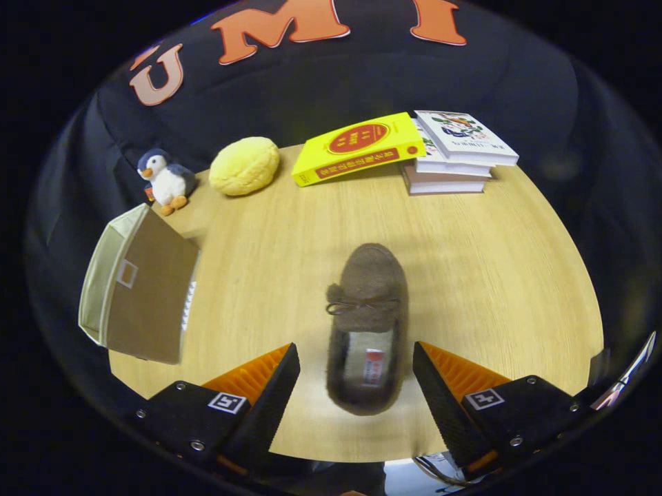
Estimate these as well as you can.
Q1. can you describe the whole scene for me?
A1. a brown fuzzy shoe sits on a light wooden table between two gripper fingers with orange parts. around it are a beige fabric box, a penguin toy, a yellow rounded soft-looking object, a yellow book and a stack of white books. behind the table is a dark cloth with big orange letters on it.

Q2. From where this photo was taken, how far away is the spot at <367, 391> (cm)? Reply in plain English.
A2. In camera coordinates, the spot at <367, 391> has a depth of 16.5 centimetres.

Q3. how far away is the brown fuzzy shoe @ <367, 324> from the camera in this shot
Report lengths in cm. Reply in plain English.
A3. Along the camera's viewing axis, the brown fuzzy shoe @ <367, 324> is 19.8 centimetres out.

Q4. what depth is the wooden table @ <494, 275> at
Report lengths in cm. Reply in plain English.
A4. From the lens, the wooden table @ <494, 275> is about 26.2 centimetres away.

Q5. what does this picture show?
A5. it shows a gripper's view of a brown slip-on shoe on a wooden table, with books, a penguin toy and a fabric box around it.

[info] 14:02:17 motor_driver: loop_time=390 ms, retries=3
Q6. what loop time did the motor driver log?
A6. the logged loop time was 390 ms.

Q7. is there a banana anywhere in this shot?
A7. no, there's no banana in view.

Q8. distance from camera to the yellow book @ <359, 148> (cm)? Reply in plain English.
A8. Seen from the camera, the yellow book @ <359, 148> lies at a depth of 38.8 centimetres.

